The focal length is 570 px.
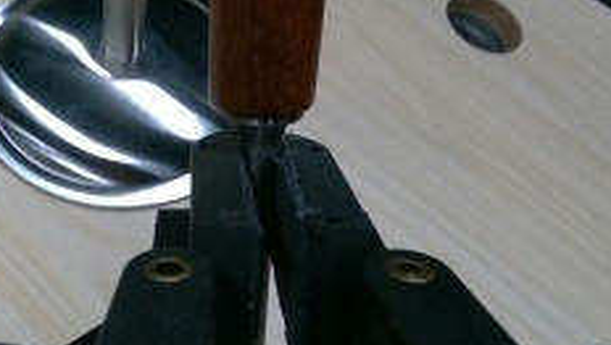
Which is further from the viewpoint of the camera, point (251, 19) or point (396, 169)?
point (396, 169)

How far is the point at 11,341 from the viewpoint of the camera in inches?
8.19

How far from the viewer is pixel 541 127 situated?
34.7 cm

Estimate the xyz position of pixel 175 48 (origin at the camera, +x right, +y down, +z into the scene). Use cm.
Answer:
(-6.8, -6.4, 28.7)

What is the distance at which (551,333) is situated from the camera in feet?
0.944

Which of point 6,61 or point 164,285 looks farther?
point 6,61

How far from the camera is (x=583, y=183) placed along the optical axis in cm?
33.7

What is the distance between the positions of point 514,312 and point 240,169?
0.229m

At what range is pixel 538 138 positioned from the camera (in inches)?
13.45

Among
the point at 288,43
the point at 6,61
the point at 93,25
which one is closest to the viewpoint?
the point at 288,43

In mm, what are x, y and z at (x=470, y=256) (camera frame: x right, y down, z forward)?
(76, 40, 293)

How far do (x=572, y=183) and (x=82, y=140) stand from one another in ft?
0.842

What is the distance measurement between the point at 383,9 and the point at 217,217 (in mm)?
301

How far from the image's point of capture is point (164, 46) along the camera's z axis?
286 mm

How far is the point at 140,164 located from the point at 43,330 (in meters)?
0.082

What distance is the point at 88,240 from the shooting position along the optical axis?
0.769 feet

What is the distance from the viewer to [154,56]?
281 millimetres

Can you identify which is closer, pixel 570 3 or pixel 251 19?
pixel 251 19

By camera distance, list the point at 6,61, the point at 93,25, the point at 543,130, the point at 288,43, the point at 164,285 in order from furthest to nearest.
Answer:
1. the point at 543,130
2. the point at 93,25
3. the point at 6,61
4. the point at 288,43
5. the point at 164,285

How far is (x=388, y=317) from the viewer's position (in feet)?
0.219

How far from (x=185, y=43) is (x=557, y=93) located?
0.220 m

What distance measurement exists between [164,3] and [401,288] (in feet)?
0.871

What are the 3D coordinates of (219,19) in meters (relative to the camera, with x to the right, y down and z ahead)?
(-0.013, -0.024, 0.088)
